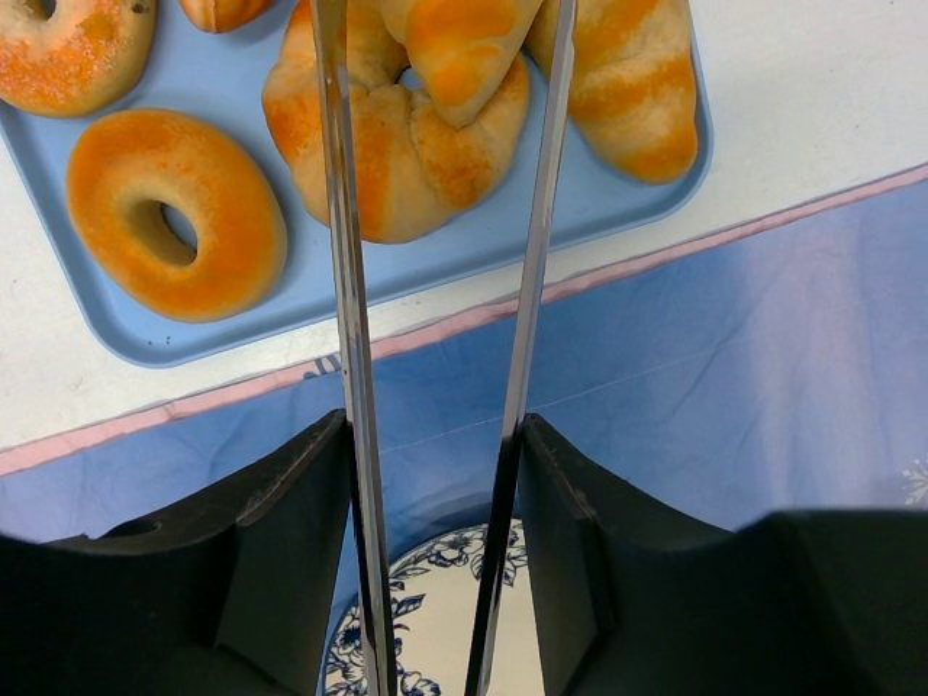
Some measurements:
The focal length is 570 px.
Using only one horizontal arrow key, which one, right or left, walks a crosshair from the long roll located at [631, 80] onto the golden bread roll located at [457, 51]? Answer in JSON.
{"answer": "left"}
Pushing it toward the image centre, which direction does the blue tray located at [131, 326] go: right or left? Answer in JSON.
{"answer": "right"}
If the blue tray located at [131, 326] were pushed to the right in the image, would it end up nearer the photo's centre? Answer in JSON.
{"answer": "yes"}
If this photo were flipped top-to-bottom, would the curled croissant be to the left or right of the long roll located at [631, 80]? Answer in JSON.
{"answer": "left"}
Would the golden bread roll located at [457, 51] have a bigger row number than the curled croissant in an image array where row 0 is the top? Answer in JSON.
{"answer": "no"}
